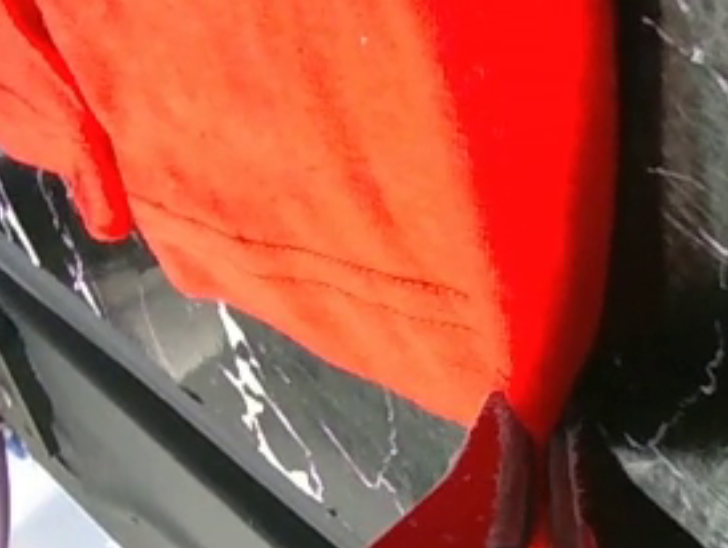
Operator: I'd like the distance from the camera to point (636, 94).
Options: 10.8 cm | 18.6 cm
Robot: 10.8 cm
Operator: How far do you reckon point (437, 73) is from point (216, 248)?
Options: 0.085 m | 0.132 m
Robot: 0.085 m
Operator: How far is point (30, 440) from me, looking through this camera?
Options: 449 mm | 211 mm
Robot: 449 mm
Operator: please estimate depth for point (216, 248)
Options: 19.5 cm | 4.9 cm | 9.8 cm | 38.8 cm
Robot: 19.5 cm
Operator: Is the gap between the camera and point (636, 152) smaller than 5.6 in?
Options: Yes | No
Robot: Yes
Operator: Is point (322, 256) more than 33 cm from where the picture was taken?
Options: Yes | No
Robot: No
